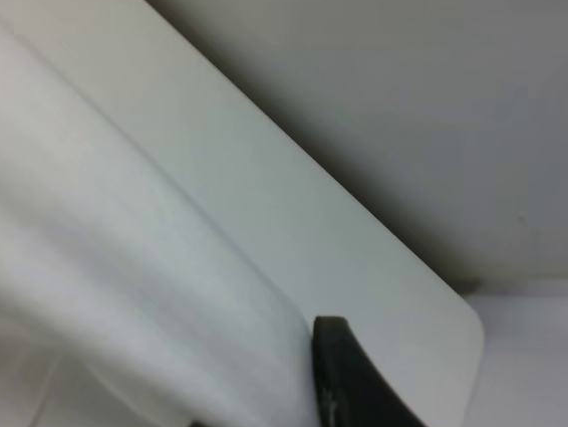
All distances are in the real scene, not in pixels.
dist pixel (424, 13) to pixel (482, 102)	7.6 cm
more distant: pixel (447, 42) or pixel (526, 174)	pixel (526, 174)
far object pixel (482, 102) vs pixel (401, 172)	pixel (401, 172)
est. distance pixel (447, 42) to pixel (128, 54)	20.2 cm
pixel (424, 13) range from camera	37.8 cm
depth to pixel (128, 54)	39.4 cm
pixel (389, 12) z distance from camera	38.8 cm
